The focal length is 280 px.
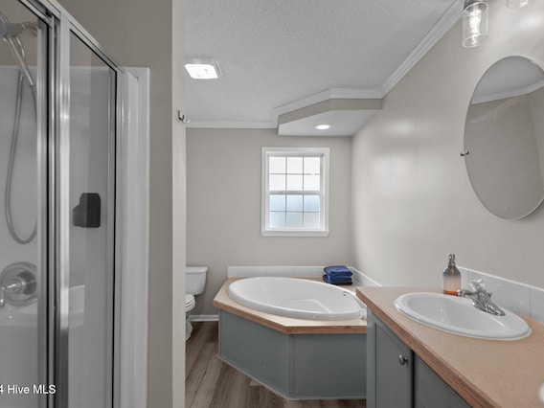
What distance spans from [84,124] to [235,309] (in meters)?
1.94

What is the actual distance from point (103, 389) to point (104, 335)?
8.9 inches

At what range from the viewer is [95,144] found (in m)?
1.19

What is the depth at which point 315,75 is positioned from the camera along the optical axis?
2.41 meters

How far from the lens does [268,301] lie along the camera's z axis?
3303 millimetres

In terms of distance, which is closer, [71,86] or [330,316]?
[71,86]

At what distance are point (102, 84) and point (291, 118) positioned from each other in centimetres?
215

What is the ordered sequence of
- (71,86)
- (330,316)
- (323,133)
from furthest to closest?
(323,133)
(330,316)
(71,86)

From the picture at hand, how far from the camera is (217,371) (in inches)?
97.6

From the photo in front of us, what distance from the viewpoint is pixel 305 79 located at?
2.49 meters

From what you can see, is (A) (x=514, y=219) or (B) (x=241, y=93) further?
(B) (x=241, y=93)

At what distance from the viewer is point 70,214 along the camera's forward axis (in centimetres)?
101

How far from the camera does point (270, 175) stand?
3762 mm

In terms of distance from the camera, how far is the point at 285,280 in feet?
11.1

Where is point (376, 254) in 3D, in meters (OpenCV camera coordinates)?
(1.04, 0.50, 2.78)

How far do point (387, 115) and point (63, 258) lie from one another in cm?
253

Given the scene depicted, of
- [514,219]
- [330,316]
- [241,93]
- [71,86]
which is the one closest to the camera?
[71,86]

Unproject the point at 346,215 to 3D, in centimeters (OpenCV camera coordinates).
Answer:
(97, 16, 368)

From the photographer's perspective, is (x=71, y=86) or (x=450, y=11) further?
(x=450, y=11)

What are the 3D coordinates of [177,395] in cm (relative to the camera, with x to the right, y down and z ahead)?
(-48, 97, 145)

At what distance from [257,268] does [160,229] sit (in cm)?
238

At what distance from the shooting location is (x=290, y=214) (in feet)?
12.4

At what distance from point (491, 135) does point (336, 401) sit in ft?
6.65
